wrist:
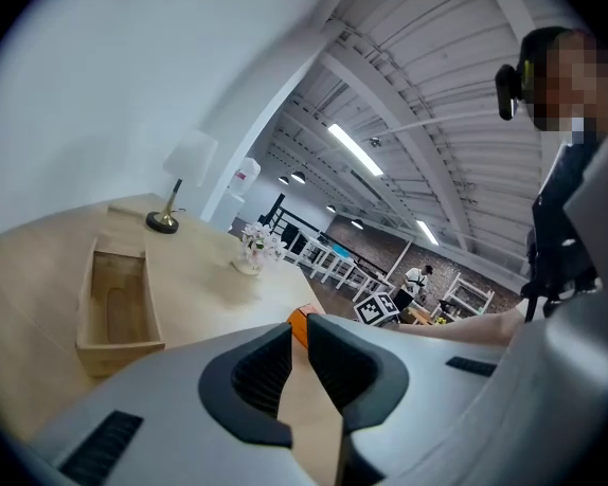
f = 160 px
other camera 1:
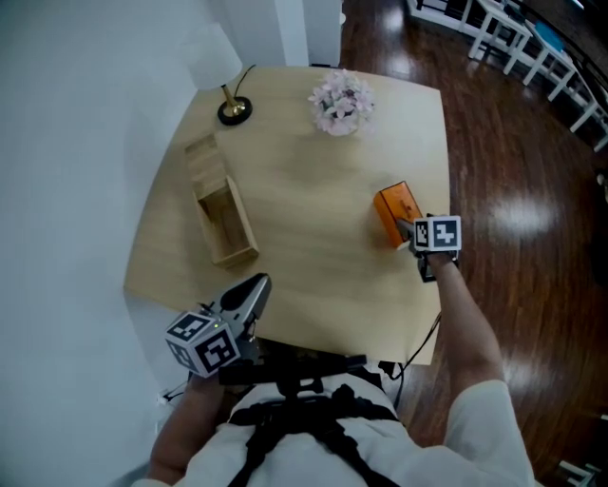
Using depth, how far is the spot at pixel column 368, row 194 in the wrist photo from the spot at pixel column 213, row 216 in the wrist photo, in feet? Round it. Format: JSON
{"result_ft": 13}
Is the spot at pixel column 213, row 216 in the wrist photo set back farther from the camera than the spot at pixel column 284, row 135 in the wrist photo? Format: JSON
{"result": false}
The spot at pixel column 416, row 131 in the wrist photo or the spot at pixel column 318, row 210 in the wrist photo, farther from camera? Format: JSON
{"result": "spot at pixel column 318, row 210 in the wrist photo"}
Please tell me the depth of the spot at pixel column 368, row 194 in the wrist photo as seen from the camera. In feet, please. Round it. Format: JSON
{"result_ft": 14}
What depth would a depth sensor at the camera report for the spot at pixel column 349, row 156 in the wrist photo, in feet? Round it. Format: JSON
{"result_ft": 11}
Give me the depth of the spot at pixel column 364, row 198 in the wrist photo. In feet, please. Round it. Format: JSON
{"result_ft": 15}
